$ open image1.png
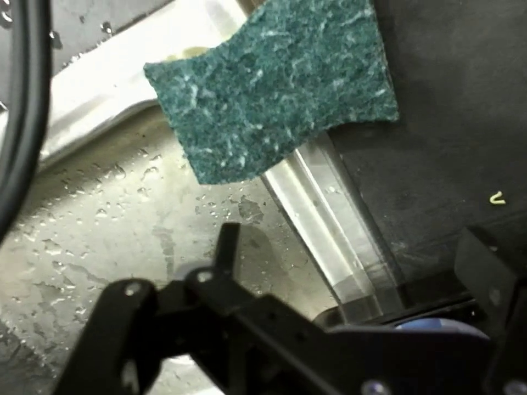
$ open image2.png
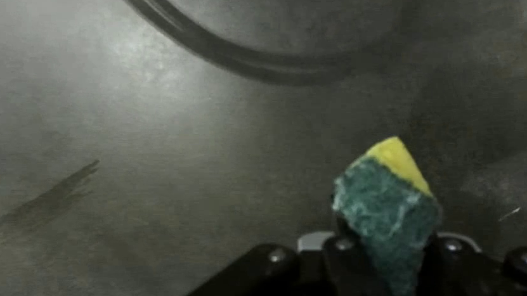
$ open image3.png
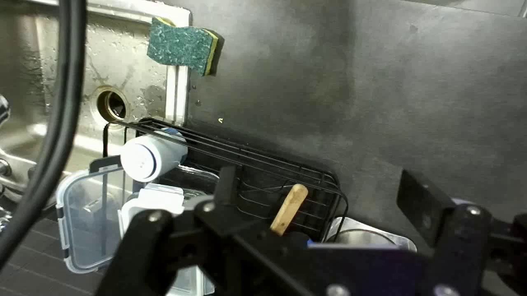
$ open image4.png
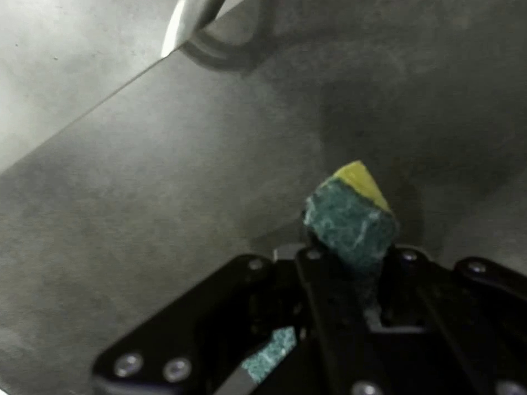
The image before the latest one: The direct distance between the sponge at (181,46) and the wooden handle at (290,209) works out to 326 mm.
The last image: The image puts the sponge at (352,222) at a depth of 135 mm.
